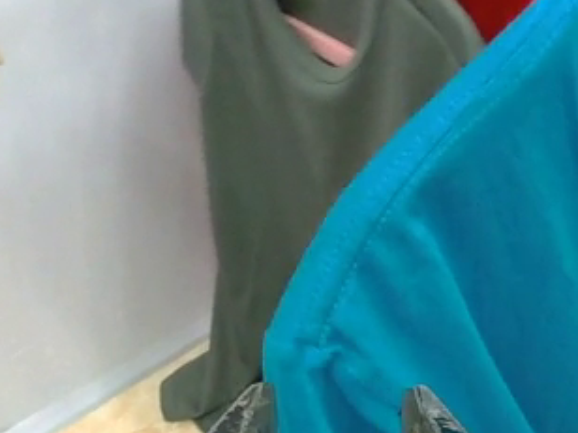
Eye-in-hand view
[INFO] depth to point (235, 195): 73.4 centimetres.
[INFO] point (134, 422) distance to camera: 80.9 centimetres.
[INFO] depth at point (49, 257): 79.6 centimetres.
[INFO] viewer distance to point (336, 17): 50.9 centimetres.
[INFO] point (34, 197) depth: 76.6 centimetres.
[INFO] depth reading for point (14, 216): 76.0 centimetres.
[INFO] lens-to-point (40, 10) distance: 71.1 centimetres.
